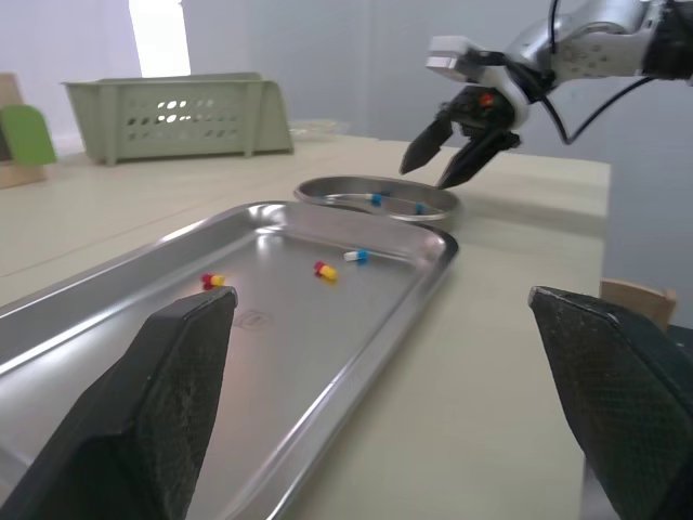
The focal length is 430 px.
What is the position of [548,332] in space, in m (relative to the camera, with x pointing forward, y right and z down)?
(0.095, 0.044, 0.016)

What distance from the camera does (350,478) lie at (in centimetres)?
16.4

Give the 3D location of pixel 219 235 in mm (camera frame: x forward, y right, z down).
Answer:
(375, -118, -21)

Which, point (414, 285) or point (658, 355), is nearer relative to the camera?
point (658, 355)

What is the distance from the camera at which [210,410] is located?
8.3cm

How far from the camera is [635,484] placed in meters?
0.067

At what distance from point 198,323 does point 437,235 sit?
278 mm

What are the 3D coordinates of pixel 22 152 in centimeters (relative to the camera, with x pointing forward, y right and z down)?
(55.1, -43.6, -14.1)

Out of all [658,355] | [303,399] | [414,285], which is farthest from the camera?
[414,285]

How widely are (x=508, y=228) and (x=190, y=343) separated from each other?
38.4 centimetres

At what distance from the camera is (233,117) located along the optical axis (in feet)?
2.200

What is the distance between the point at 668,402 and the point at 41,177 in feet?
2.356

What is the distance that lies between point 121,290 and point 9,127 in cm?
41.7

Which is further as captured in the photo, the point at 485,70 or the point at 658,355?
the point at 485,70

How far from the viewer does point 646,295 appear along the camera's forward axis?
94.8 centimetres

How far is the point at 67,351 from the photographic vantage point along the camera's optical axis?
242 mm

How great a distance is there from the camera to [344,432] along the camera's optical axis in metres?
0.186

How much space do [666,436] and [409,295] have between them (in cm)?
20.9

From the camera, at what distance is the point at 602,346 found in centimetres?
7.5

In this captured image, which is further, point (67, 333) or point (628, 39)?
point (628, 39)

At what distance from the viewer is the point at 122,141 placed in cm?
64.6

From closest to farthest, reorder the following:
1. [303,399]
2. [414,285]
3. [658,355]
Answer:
[658,355] < [303,399] < [414,285]
